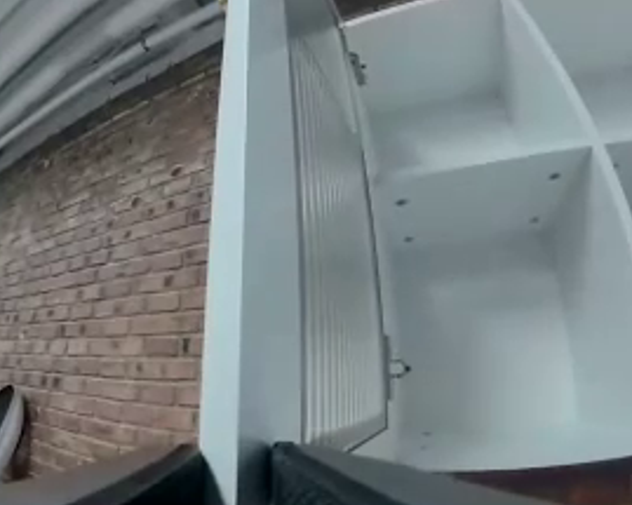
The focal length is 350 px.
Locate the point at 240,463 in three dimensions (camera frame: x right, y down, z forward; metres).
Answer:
(-0.021, 0.066, 0.098)

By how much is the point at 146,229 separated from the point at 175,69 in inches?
27.72

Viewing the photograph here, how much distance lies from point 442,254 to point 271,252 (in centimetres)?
52.5

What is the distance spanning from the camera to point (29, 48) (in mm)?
958

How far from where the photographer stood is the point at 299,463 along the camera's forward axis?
9.0 cm

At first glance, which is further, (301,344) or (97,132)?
(97,132)

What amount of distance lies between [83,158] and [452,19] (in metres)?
1.36

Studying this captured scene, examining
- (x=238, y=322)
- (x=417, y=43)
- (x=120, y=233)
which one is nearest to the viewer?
(x=238, y=322)

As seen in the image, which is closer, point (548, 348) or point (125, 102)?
point (548, 348)

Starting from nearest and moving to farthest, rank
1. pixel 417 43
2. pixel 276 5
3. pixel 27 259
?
pixel 276 5 → pixel 417 43 → pixel 27 259

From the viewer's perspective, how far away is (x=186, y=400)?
2.420ft

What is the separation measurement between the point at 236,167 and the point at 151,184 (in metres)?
1.04

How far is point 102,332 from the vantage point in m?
0.88

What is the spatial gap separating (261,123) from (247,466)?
0.13 m

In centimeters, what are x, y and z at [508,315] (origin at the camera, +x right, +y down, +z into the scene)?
(30.5, 9.5, 54.3)

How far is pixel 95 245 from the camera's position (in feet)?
3.35

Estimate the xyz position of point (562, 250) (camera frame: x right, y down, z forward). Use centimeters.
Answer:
(37.8, -0.7, 51.4)

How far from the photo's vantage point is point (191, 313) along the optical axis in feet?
2.68

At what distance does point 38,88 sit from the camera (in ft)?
3.69

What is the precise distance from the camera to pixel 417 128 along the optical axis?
70.6 cm

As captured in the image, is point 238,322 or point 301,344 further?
point 301,344

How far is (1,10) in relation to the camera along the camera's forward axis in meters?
1.06

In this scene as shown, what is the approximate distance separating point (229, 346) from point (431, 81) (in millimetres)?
702
